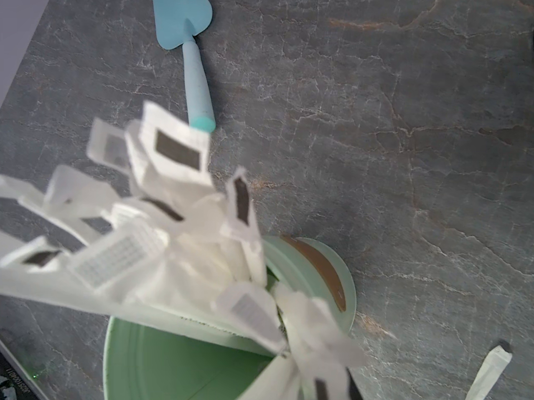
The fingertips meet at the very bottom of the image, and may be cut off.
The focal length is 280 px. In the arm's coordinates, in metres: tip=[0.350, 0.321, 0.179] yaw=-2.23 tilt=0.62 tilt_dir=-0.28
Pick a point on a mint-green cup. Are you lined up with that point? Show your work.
Mint-green cup: pixel (151, 398)
Spot straight below the gripper: (347, 305)
Offset right in the image ≈ -0.089 m
Offset up in the image ≈ -0.030 m
Image right, in the arm's axes = (cos(yaw), sin(yaw)) = (cos(-2.23), sin(-2.23)) = (-0.612, -0.790)
Image up, in the arm's axes = (-sin(yaw), cos(yaw)) = (0.790, -0.612)
Move = offset right · image right + offset up · image up = -0.089 · (-0.612, -0.790) + (-0.030) · (0.790, -0.612) = (0.031, 0.089) m
New position = tip + move = (0.350, 0.321) + (0.031, 0.089) = (0.381, 0.410) m
Length of the move = √(0.031² + 0.089²) = 0.094 m
Lined up (within 0.02 m)? 0.094 ≥ 0.02, so no
